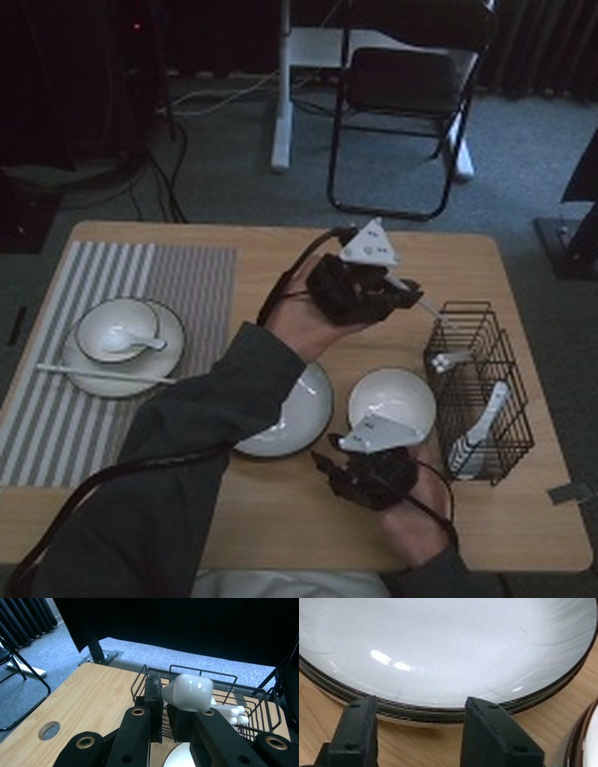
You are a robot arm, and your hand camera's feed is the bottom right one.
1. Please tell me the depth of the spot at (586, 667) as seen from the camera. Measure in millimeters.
221 millimeters
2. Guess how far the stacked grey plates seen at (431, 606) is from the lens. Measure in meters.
0.220 meters
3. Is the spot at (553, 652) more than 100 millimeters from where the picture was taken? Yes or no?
yes
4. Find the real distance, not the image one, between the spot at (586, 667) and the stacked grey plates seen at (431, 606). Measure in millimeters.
102 millimeters
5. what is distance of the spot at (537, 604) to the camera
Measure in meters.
0.222 meters
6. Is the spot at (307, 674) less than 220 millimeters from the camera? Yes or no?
yes
